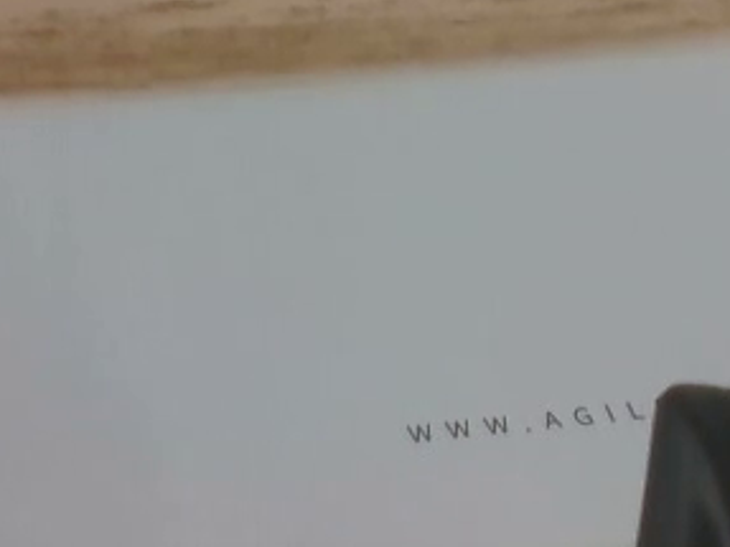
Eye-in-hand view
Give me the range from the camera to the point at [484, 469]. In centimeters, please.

21.8

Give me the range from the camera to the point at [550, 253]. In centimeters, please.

25.0

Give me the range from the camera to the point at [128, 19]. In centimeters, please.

28.7

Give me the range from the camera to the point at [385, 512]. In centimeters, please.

21.2

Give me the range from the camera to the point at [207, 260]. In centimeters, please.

24.2

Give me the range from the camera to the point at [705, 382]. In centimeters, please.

23.3

